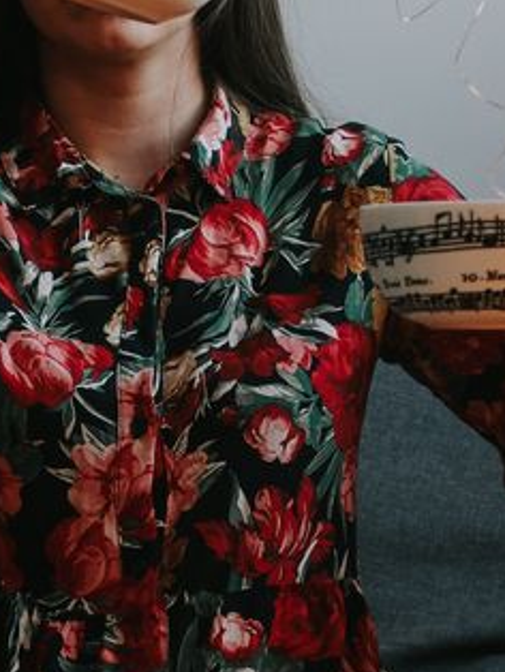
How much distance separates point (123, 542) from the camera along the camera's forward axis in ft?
3.08

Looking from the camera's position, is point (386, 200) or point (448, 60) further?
point (448, 60)

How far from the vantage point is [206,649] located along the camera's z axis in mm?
939

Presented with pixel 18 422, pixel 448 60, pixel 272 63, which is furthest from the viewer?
pixel 448 60

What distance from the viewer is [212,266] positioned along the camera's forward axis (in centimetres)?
100

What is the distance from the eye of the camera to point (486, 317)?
0.75 meters

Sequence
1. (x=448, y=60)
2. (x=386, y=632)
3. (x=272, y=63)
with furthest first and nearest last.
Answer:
1. (x=448, y=60)
2. (x=386, y=632)
3. (x=272, y=63)

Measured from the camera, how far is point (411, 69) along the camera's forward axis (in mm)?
1697

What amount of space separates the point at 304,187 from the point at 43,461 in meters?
0.25

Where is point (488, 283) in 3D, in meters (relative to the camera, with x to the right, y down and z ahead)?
(0.10, -0.02, 0.73)

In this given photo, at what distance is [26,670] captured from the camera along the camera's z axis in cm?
93

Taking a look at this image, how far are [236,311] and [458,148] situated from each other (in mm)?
774

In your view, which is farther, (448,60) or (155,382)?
(448,60)

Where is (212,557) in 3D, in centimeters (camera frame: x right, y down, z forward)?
(-2, 13, 94)

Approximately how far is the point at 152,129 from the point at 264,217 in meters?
0.09

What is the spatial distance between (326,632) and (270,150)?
31 cm

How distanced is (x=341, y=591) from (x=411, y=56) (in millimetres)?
842

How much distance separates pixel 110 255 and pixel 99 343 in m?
0.06

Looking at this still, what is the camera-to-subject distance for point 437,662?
1.40 m

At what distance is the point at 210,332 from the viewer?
3.21ft

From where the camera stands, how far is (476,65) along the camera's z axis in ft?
5.55

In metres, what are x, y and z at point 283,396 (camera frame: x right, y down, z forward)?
(0.02, 0.04, 0.97)
